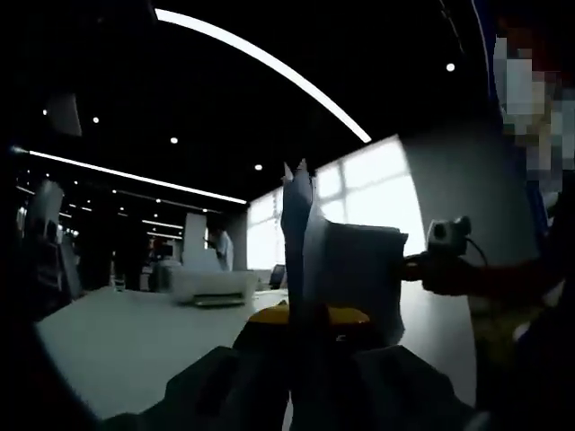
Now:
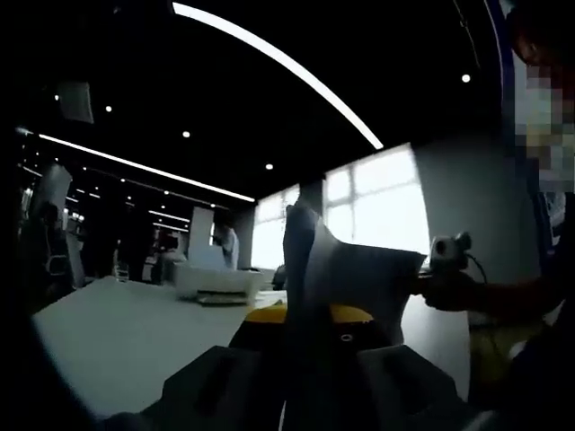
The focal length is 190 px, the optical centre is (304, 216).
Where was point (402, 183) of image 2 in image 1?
[392, 175]
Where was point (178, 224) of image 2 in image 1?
[172, 231]
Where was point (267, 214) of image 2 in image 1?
[259, 215]
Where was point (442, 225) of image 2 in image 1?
[435, 213]
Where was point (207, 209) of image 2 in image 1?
[199, 214]
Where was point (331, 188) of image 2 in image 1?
[321, 184]
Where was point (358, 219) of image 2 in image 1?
[350, 214]
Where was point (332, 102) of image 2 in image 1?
[318, 99]
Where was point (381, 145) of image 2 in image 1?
[369, 139]
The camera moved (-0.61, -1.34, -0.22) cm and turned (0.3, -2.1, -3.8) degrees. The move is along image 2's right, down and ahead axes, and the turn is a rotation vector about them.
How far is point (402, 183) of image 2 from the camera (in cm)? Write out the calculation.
Match in image 1: (392, 175)
Lens distortion: too large to triangulate
Depth by eye: about 240.3 cm
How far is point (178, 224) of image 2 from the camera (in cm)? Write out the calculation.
Match in image 1: (172, 231)
Lens distortion: too large to triangulate
Depth by eye: about 542.4 cm
